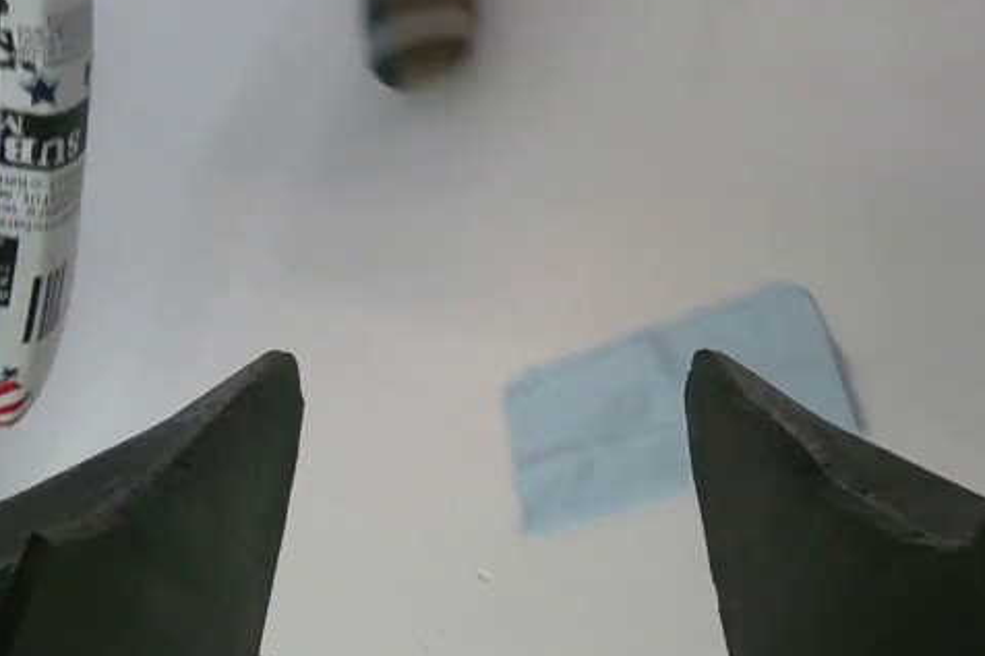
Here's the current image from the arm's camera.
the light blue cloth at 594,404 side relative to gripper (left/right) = right
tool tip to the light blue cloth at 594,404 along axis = 4.1 inches
